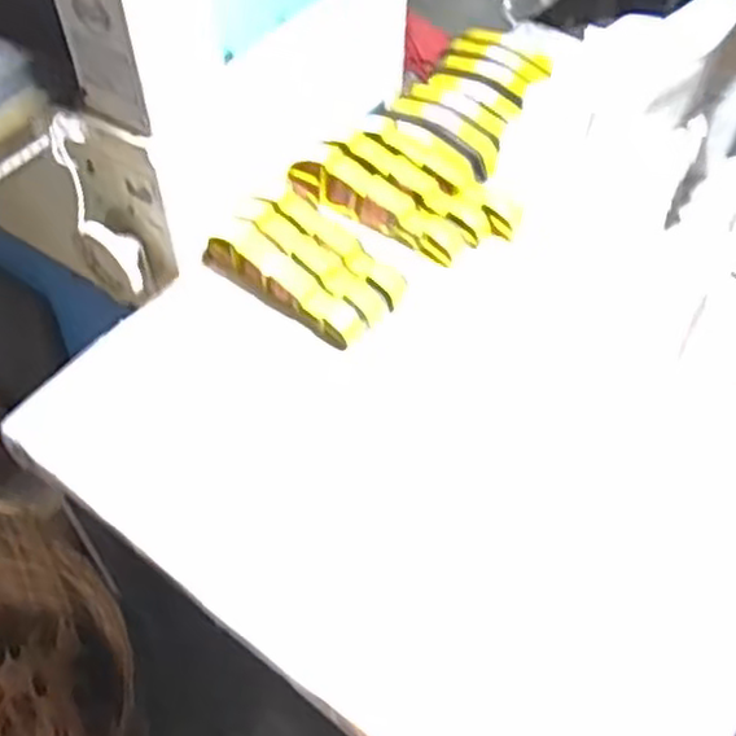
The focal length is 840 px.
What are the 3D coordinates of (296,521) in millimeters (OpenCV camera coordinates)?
(-78, 167, 878)

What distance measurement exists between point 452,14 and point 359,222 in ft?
2.323

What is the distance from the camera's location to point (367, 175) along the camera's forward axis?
3.416ft

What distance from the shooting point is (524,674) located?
78.5 cm

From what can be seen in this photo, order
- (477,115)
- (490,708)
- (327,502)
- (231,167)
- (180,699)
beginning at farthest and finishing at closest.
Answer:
(180,699) > (477,115) > (231,167) > (327,502) > (490,708)

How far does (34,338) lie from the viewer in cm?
136.3

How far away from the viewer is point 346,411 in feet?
2.973

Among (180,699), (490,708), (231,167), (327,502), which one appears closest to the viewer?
(490,708)

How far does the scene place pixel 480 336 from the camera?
0.943 meters

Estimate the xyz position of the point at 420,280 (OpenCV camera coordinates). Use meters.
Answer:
(0.057, -0.095, 0.972)

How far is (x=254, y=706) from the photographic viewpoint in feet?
4.626

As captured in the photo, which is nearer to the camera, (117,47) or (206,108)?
(117,47)

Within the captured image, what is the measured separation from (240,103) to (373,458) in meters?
0.423

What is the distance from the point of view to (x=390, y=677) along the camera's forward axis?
0.799 m

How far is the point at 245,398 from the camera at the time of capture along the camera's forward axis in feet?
2.988

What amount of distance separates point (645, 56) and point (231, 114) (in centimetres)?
47.3

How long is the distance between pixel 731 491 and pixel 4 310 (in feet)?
3.646

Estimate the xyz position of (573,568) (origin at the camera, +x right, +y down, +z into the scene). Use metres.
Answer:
(0.205, 0.205, 0.841)

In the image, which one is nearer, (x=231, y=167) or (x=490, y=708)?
(x=490, y=708)

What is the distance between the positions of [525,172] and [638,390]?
0.976 ft

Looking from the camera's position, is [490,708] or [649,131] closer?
[490,708]

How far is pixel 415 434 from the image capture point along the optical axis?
902 mm

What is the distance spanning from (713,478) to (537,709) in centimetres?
30.0
